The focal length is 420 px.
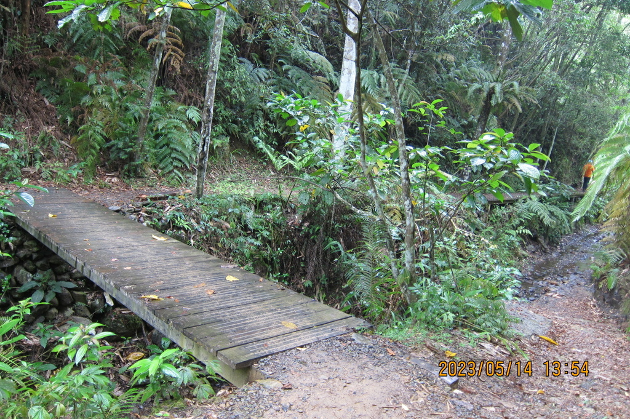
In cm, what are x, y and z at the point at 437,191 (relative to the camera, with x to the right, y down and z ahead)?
(120, -18, 408)

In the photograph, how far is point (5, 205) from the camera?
5.36 metres

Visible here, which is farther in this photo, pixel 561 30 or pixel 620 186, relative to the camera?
pixel 561 30

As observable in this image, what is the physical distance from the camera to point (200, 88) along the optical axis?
374 inches

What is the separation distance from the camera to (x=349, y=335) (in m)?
3.05

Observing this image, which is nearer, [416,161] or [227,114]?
[416,161]

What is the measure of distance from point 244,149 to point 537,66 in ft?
35.2

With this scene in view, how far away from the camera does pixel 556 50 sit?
14336 mm

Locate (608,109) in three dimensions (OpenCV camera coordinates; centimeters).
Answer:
(1112, -379, 1580)

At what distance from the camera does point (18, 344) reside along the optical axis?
4.02 meters

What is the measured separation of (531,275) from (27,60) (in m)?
10.6

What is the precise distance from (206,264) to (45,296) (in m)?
2.03

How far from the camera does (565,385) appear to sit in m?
2.95

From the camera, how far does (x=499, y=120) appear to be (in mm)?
16047

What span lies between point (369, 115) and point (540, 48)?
39.4 feet

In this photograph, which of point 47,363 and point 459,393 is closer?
point 459,393

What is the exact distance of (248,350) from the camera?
2648mm

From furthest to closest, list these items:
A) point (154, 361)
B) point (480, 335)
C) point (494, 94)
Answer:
point (494, 94), point (480, 335), point (154, 361)

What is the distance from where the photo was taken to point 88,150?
6.95m

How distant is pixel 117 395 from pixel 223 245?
286 centimetres

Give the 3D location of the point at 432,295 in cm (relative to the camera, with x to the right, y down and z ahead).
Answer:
(100, 73, 355)

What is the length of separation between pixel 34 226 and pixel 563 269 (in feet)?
33.3

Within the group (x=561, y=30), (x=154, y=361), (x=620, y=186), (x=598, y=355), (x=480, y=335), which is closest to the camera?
(x=154, y=361)
